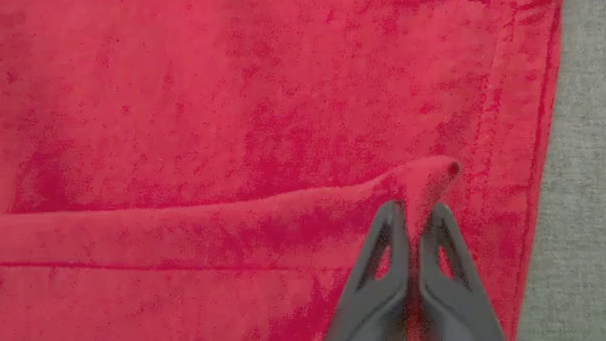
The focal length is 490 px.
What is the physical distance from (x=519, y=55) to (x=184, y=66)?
10.6 centimetres

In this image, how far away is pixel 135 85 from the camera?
16.5 cm

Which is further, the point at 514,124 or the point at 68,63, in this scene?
the point at 68,63

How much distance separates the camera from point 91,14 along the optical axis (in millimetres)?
176

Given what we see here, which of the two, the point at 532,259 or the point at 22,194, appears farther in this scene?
the point at 22,194

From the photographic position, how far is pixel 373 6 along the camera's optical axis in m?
0.162

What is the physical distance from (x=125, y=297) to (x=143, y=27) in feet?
0.279

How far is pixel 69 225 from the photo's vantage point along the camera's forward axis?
148 mm

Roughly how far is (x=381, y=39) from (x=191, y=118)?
0.064m

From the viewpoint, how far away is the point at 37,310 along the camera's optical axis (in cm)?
14.4

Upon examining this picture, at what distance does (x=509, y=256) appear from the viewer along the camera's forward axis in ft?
0.427

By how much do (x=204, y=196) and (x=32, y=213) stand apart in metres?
0.045

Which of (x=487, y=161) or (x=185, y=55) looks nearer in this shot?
(x=487, y=161)

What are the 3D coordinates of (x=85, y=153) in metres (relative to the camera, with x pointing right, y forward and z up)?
(-0.062, 0.160, 0.005)

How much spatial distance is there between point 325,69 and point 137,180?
6.4cm

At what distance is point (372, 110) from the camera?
150mm

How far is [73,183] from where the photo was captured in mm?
158

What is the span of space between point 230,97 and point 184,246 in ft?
0.149

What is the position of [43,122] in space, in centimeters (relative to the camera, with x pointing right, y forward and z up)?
(-7.6, 16.5, 1.5)

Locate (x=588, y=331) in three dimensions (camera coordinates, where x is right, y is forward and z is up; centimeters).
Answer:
(7.8, 12.4, -4.5)

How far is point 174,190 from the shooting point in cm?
15.2
